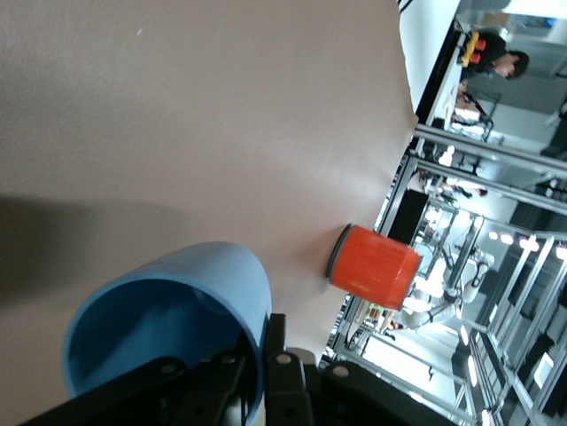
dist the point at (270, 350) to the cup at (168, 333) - 82 mm
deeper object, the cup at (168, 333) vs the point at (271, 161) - the point at (271, 161)
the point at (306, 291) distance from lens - 815 mm
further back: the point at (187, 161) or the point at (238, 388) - the point at (187, 161)
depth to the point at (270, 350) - 128 mm
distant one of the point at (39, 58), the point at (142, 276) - the point at (39, 58)
